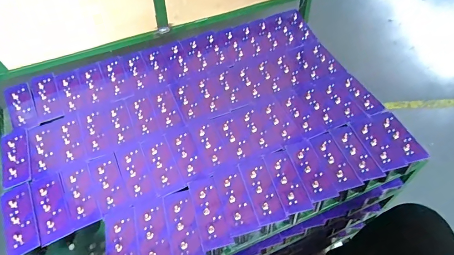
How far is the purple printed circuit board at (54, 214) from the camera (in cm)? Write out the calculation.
Edges: (44, 178), (58, 240)
Physical span ≈ 11.8 cm
Span in the image = √((58 − 44)² + (240 − 178)²) = 64 px
Focal length ≈ 320 px
Distance from the camera = focal length × physical span ÷ span in the image = 320 × 11.8 ÷ 64 = 59.0 cm
